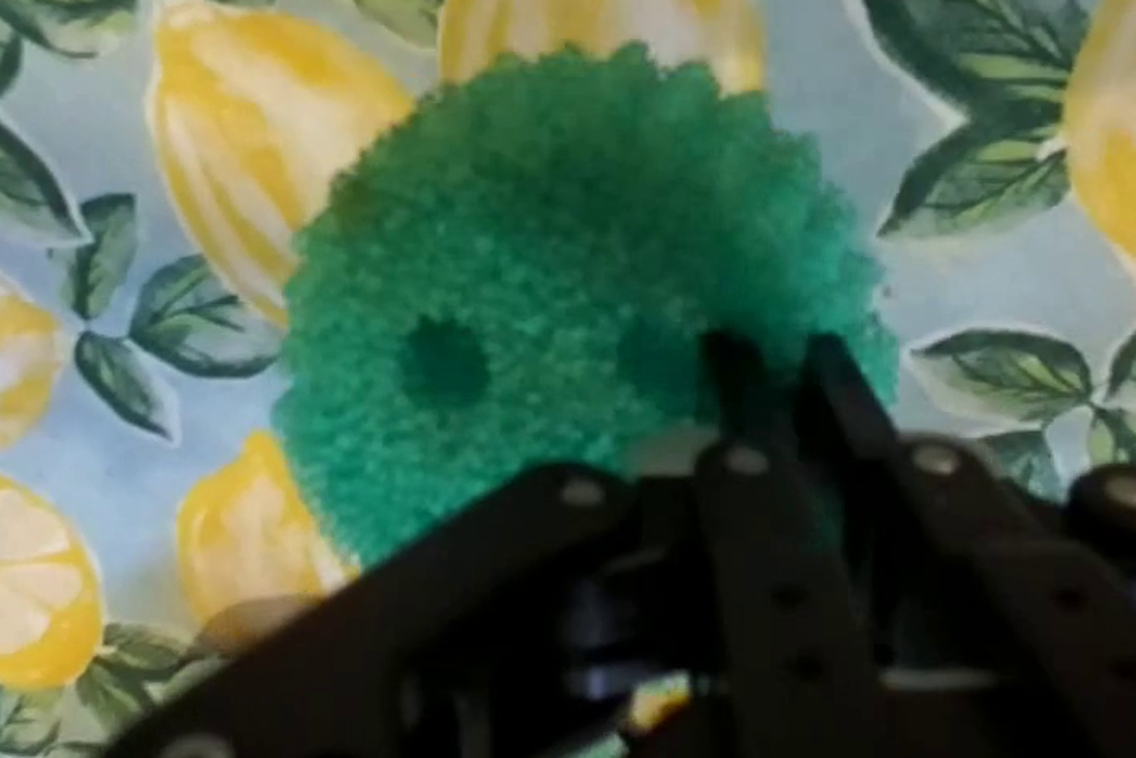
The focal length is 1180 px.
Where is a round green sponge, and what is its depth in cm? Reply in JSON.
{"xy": [589, 216], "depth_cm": 15.8}
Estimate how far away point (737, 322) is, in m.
0.16
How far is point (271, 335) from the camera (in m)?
0.29
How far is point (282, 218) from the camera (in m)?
0.27
